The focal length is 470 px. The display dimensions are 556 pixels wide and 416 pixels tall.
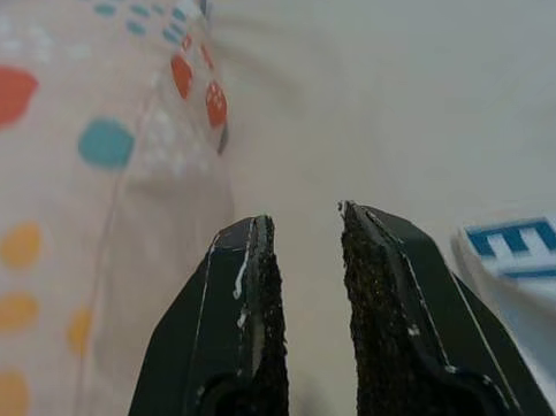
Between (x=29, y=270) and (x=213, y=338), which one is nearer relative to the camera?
(x=213, y=338)

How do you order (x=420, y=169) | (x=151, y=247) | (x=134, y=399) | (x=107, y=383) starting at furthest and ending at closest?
(x=420, y=169)
(x=151, y=247)
(x=107, y=383)
(x=134, y=399)

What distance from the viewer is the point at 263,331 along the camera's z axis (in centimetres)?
6.9

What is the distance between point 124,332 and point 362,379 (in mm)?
92

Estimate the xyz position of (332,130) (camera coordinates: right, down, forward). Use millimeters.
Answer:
(41, -59, 357)

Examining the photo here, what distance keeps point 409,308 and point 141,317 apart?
118mm

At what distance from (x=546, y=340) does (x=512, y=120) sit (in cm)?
16.2

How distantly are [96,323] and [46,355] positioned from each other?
0.057 feet

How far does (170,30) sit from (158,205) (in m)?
0.171

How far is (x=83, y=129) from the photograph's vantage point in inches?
7.79

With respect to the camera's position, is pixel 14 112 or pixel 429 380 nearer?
pixel 429 380

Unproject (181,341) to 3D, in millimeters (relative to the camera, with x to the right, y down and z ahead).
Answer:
(-14, 19, 67)

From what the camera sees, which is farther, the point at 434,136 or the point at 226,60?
the point at 226,60

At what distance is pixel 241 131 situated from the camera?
390 millimetres

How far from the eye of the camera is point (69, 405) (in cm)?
13.2

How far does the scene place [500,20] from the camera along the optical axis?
407 millimetres

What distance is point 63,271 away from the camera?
0.153m

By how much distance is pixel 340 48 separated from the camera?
44.4 cm

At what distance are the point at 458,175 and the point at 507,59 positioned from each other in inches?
5.40

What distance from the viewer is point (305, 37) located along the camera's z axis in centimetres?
48.3

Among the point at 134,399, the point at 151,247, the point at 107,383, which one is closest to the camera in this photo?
the point at 134,399

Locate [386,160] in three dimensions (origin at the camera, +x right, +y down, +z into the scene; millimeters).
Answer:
(72, -32, 317)

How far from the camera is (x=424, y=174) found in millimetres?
297
